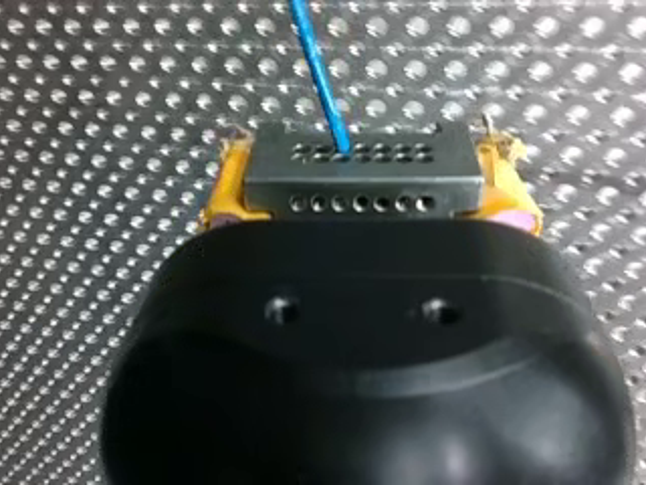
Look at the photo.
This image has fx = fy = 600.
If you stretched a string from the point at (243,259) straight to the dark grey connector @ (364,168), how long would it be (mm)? 43 millimetres
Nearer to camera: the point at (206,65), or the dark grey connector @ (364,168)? The dark grey connector @ (364,168)
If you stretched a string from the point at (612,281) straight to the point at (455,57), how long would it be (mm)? 147 millimetres
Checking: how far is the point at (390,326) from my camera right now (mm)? 76 millimetres
